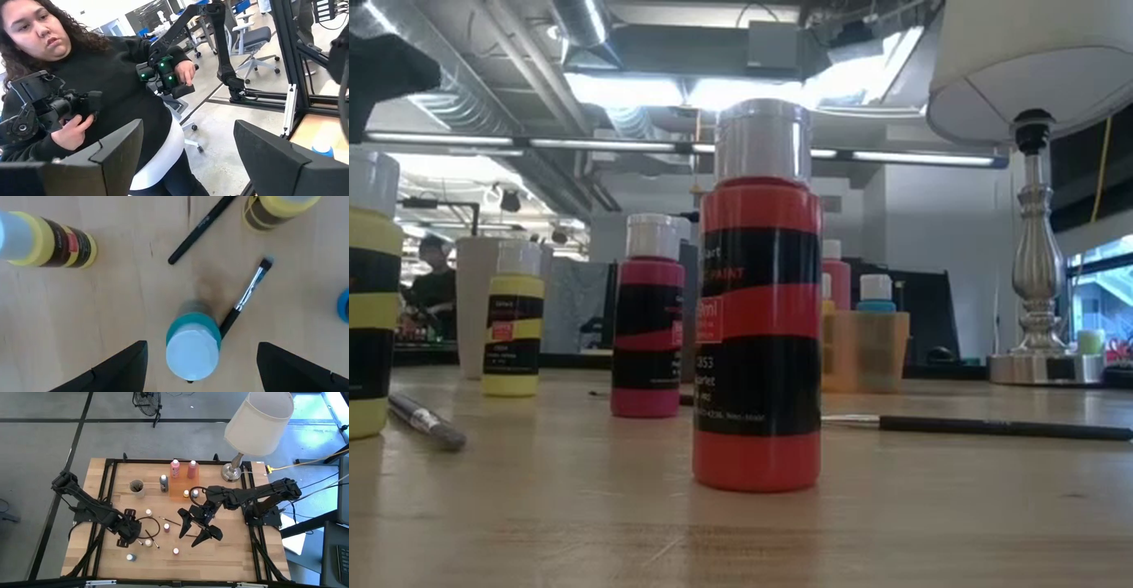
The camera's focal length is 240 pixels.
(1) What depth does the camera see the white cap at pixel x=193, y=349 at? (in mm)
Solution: 120 mm.
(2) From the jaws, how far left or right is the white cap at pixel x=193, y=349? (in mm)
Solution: Left 4 mm.
